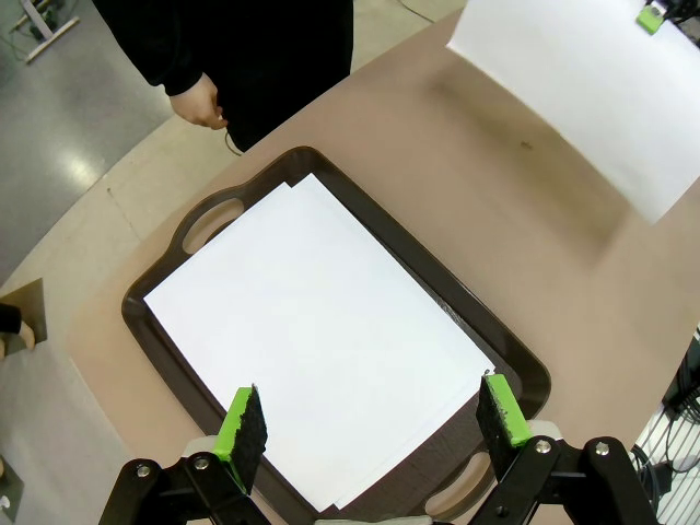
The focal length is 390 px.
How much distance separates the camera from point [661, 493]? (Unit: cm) About 46.6 cm.
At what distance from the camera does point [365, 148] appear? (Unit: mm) About 463 mm.
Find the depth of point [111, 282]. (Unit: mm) About 413 mm.
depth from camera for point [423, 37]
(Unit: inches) About 20.6 in.
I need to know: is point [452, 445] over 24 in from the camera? No.
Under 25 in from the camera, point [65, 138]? No.
